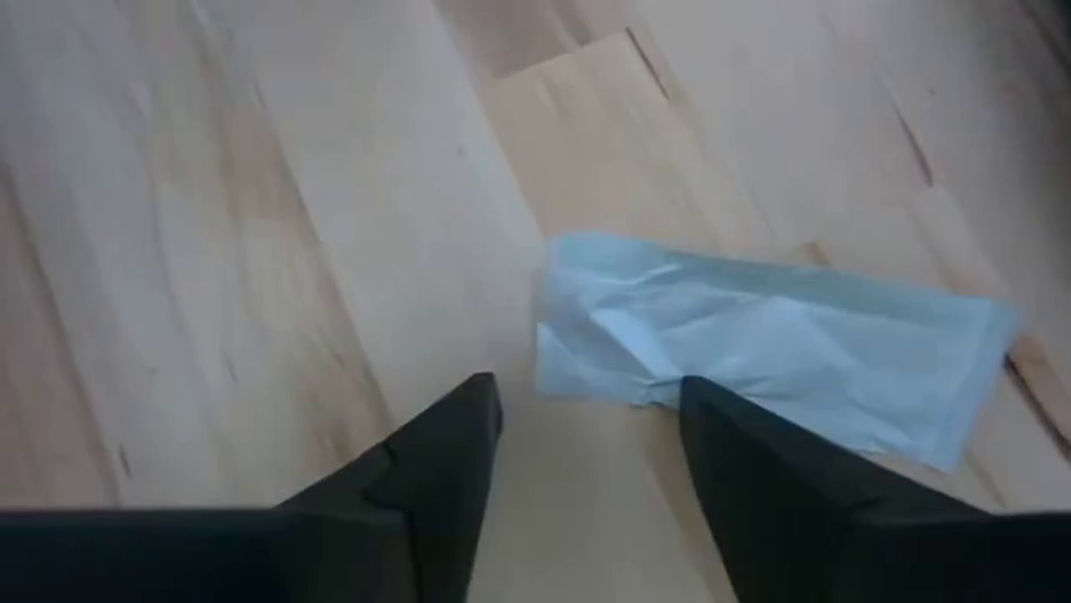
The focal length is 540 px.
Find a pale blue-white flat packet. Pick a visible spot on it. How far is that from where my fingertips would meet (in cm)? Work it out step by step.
Where the fingertips would meet: pixel (591, 396), depth ≈ 10.9 cm
Pale blue-white flat packet: pixel (778, 354), depth ≈ 9.8 cm
Ahead = object depth − fingertip depth = 9.8 − 10.9 = -1.1 cm
Right of the fingertips ≈ 3.3 cm
Down from the fingertips ≈ -0.9 cm
Distance = √(ahead² + right² + down²) = √((-1.1)² + 3.3² + (-0.9)²) = 3.6 cm
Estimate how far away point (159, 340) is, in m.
0.101
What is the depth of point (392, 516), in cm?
5.5
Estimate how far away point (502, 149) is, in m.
0.108
